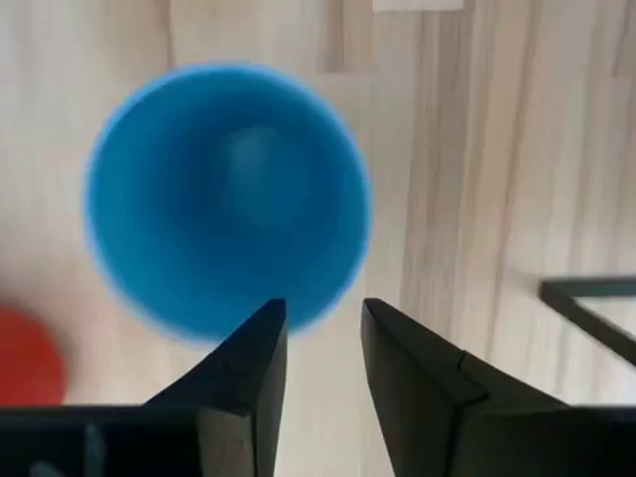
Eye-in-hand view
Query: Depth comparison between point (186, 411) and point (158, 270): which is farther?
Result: Point (158, 270).
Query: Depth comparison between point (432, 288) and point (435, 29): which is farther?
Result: Point (432, 288).
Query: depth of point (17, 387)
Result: 188 mm.
